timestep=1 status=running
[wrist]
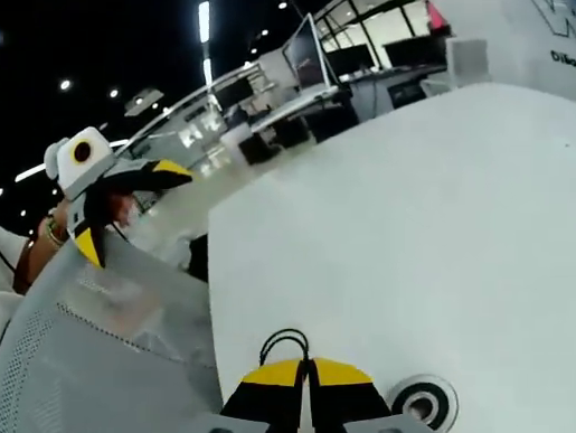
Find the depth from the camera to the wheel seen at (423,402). 7.7 cm.
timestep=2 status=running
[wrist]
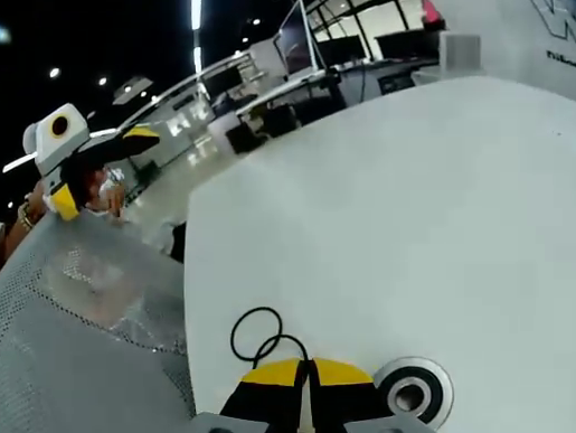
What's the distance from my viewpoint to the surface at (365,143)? 34.0 cm.
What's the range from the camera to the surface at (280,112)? 336.9 cm.
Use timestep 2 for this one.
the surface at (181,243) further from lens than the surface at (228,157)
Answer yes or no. No.
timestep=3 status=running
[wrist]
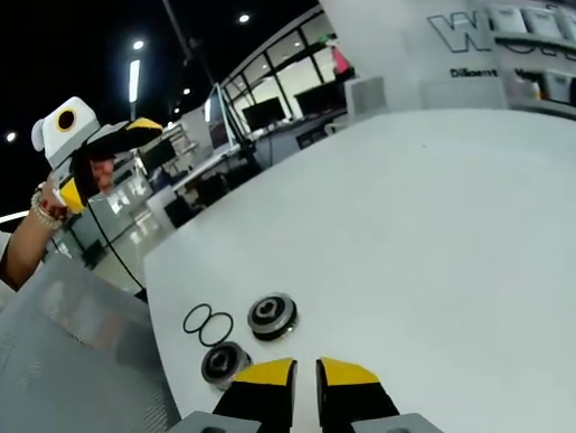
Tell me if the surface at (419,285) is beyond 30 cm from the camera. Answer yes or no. No.
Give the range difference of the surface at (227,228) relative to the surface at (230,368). 30.5 cm.
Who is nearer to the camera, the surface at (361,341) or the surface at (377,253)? The surface at (361,341).
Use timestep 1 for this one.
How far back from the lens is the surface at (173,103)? 447.0 cm.
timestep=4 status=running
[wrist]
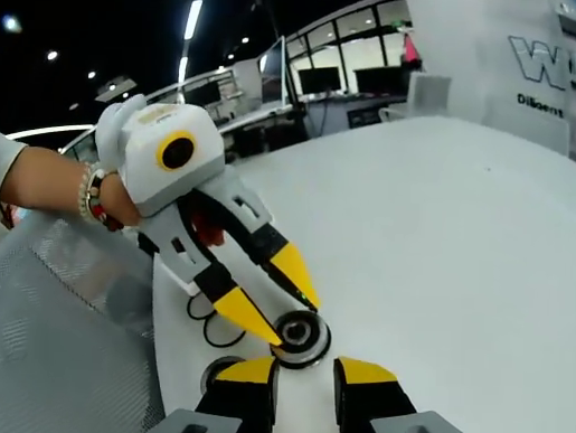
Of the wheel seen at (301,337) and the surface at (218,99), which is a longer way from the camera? The surface at (218,99).
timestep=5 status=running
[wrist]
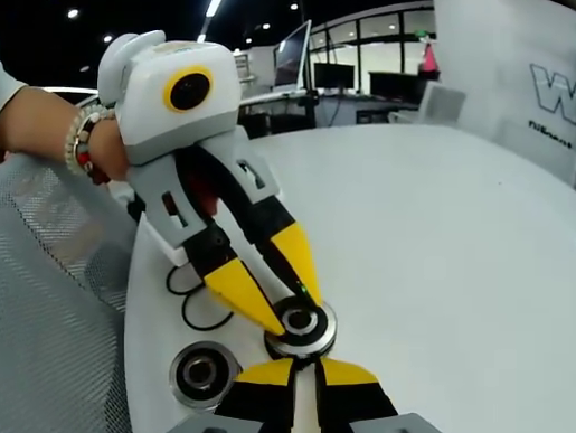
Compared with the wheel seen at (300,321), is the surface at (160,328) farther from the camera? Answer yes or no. Yes.
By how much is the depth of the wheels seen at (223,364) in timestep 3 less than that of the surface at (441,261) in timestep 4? 4.0 cm.
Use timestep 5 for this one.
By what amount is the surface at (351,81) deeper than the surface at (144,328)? 227.8 cm.
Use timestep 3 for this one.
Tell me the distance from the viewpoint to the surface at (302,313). 19.2 cm.
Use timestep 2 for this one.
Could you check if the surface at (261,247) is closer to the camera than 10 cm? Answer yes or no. No.
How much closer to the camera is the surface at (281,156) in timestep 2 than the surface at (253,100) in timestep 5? 18.9 cm.
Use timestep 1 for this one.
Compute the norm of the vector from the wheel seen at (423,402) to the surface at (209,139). 547.7 cm.
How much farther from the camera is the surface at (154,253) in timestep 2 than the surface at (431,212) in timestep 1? 5.3 cm.
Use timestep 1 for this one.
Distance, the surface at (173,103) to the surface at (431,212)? 568.4 cm.
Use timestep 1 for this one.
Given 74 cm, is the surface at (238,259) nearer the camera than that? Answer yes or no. Yes.
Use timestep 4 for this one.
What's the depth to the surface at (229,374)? 7.9 cm.
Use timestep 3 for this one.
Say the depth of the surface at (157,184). 352.8 cm.
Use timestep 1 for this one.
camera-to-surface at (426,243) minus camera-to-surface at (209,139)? -471.7 cm.
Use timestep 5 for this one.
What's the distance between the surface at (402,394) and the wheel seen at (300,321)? 7.3 cm.
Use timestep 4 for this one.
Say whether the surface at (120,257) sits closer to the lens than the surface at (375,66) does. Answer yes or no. Yes.
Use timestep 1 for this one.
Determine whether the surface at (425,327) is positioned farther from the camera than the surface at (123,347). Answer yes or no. No.
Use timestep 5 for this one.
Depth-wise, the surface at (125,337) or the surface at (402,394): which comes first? The surface at (402,394).
